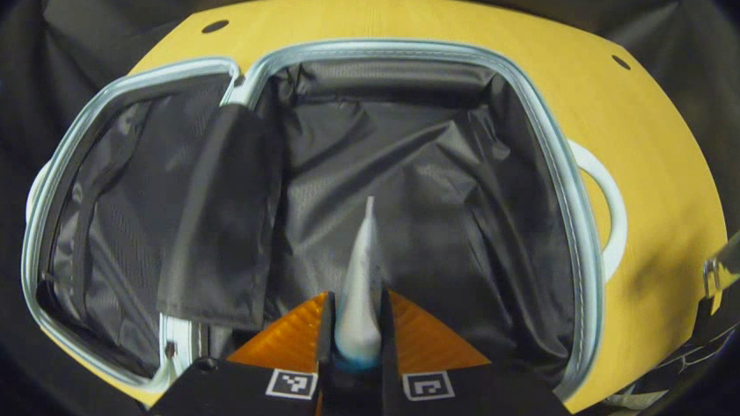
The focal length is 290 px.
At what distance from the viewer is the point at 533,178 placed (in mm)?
174

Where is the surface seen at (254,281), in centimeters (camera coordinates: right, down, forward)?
(-6.8, 5.1, 15.2)

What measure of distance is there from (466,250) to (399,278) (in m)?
0.053

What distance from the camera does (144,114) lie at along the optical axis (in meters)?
0.209

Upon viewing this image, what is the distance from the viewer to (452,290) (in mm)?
176

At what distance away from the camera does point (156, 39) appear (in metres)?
0.405

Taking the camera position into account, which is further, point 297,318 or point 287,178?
point 287,178

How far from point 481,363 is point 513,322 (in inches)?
4.19

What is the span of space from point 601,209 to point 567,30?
0.530 metres

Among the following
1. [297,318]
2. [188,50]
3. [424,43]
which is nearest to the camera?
[297,318]

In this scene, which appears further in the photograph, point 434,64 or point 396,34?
point 396,34

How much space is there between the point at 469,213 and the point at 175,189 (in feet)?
0.745

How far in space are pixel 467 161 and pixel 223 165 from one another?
17.9 centimetres

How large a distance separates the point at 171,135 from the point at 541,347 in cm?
34.2

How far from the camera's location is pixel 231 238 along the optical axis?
0.146 m

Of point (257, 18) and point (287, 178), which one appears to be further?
point (257, 18)

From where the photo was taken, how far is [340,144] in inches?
8.62

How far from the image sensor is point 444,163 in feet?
0.707

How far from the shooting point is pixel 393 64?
205 mm

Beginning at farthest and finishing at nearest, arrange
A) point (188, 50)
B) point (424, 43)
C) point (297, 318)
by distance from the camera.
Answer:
1. point (188, 50)
2. point (424, 43)
3. point (297, 318)

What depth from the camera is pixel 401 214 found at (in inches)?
7.84

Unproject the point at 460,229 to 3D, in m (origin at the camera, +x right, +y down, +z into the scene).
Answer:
(0.065, 0.018, 0.195)

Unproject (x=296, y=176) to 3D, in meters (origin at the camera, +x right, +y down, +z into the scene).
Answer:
(-0.055, -0.027, 0.205)
